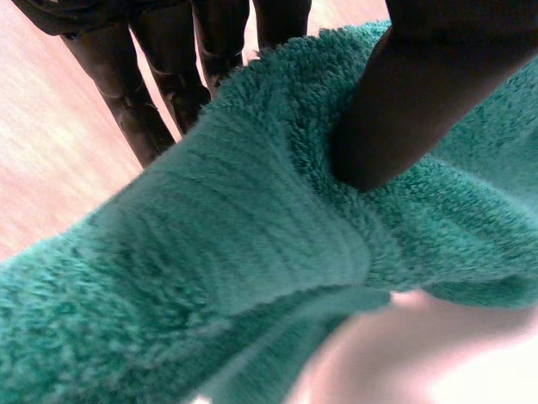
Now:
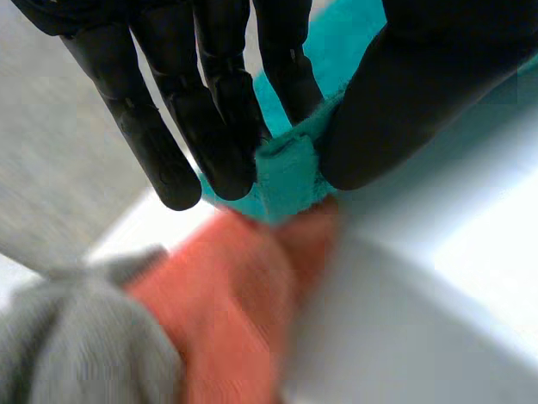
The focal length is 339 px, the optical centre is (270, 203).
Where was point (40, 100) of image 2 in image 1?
out of view
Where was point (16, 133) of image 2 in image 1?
out of view
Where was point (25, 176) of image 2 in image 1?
out of view
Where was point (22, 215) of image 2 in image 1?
out of view
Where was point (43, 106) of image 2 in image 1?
out of view
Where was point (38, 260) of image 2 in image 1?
out of view
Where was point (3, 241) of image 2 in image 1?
out of view
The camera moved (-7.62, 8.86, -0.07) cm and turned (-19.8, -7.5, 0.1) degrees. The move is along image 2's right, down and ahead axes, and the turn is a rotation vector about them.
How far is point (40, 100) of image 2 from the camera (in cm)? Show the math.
Same point in image 1: out of view, so can't triangulate
Estimated depth ≈ 49.5 cm
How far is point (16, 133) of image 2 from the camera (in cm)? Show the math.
Same point in image 1: out of view, so can't triangulate
Estimated depth ≈ 49.5 cm
